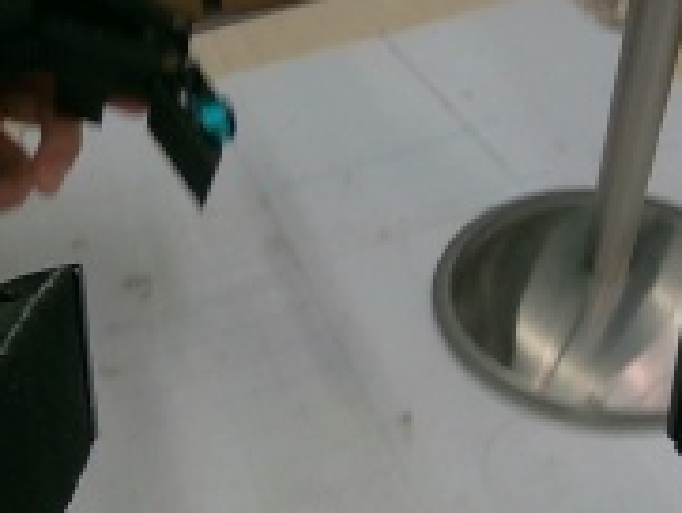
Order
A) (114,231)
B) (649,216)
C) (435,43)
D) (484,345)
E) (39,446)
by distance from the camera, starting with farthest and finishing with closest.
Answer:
1. (435,43)
2. (114,231)
3. (649,216)
4. (484,345)
5. (39,446)

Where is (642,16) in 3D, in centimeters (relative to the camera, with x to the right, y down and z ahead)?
(9.9, -7.9, 27.8)

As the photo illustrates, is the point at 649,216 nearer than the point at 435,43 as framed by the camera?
Yes

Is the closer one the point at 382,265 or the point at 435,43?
the point at 382,265

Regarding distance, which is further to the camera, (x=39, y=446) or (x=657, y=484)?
(x=657, y=484)

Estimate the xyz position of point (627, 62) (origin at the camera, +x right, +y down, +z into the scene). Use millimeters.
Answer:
(99, -67, 291)

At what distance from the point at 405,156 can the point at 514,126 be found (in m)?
0.066

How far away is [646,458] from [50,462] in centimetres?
27.1

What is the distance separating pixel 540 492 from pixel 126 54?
0.215 metres

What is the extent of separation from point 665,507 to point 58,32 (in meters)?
0.266

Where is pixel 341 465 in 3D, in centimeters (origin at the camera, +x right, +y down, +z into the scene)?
(0.0, 8.2, 31.8)

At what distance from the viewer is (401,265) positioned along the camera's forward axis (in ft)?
1.307

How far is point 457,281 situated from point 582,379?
0.073m

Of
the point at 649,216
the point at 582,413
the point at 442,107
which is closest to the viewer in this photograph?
the point at 582,413

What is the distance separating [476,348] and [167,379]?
5.33 inches

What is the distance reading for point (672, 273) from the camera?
14.52 inches

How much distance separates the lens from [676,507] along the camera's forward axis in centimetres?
29.1

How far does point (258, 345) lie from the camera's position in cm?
36.8

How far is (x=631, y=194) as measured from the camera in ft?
1.070

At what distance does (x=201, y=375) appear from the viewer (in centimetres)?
35.9

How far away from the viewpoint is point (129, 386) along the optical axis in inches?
14.06

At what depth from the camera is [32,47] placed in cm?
26.8

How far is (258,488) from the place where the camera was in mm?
314
